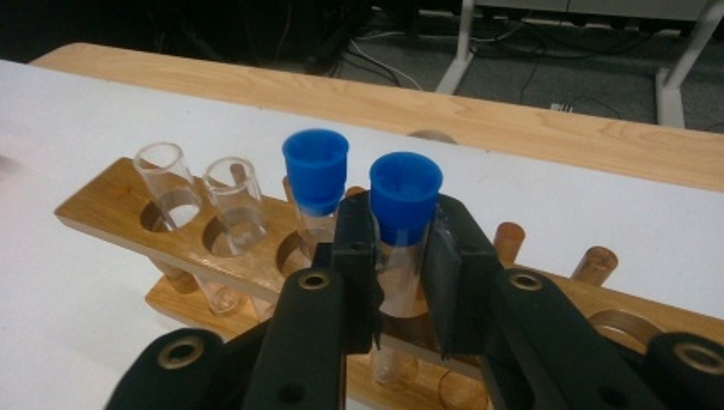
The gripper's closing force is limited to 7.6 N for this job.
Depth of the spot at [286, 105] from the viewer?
The camera is 37.5 cm from the spot at [286, 105].
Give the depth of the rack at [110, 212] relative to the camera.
That's 13.9 cm.
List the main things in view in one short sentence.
A black gripper, a wooden rack, clear tubes, two blue caps and a white-topped table are in view.
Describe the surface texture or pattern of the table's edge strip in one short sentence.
The table's edge strip has a light brown wood-grain pattern.
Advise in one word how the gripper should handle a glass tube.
Gently
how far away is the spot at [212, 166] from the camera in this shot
Close to 11.2 cm.
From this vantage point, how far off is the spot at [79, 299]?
It's about 21.3 cm away.
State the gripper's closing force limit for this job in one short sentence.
The closing force limit is 7.6 N.
